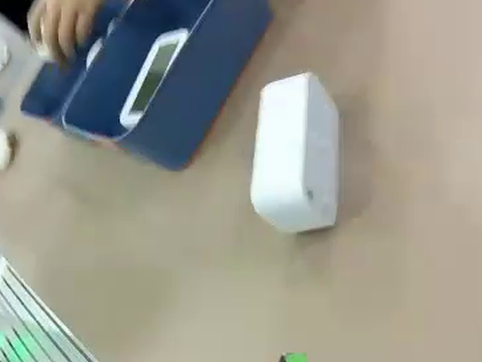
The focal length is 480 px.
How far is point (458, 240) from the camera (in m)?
0.325
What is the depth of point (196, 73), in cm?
51.8
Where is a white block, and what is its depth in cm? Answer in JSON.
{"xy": [296, 152], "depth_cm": 37.4}
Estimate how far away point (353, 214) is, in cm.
39.7
